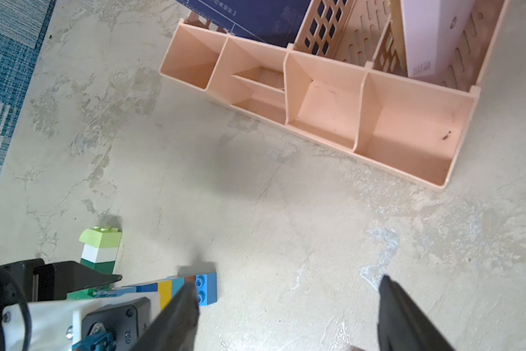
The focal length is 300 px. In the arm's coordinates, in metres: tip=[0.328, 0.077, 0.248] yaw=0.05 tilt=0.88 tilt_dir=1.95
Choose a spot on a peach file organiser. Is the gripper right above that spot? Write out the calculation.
Peach file organiser: pixel (327, 112)
Where the gripper would land: (375, 272)
Error right in the picture ≈ -0.031 m
Error up in the picture ≈ 0.150 m
Picture right, in the arm's axes = (cos(yaw), sin(yaw)) = (cos(0.05), sin(0.05)) = (0.999, 0.050)
Picture up, in the arm's axes = (-sin(yaw), cos(yaw)) = (-0.050, 0.999)
Move = error right · picture right + error up · picture up = -0.031 · (0.999, 0.050) + 0.150 · (-0.050, 0.999) = (-0.038, 0.148) m
Goal = tip + move = (0.328, 0.077) + (-0.038, 0.148) = (0.290, 0.225) m
Distance to move = √((-0.038)² + 0.148²) = 0.153 m
Lined up (within 0.02 m)? 0.153 ≥ 0.02, so no
